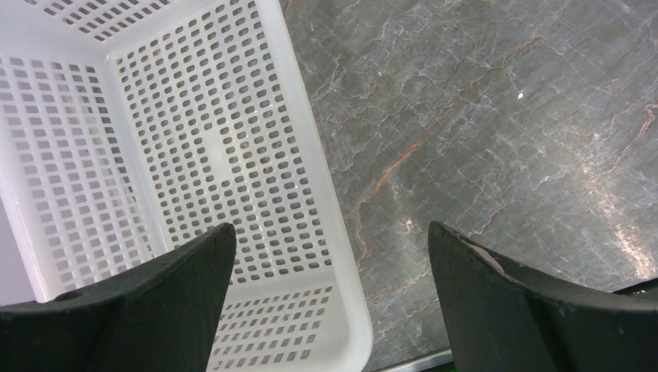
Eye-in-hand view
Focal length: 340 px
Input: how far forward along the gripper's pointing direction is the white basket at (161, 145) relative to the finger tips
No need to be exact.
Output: about 0.17 metres
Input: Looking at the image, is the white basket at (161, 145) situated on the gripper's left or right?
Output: left
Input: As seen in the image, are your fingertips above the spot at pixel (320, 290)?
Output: yes
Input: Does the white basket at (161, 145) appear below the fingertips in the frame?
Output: no
